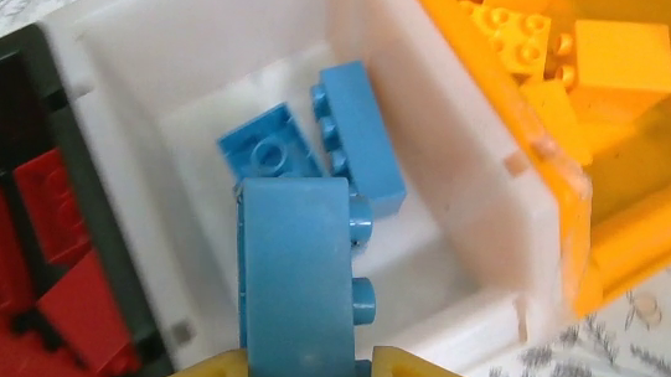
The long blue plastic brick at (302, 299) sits 8.3 cm from the camera.
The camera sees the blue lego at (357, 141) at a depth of 19.7 cm.
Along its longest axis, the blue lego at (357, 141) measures 6.7 cm.
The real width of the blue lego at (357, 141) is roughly 2.6 cm.
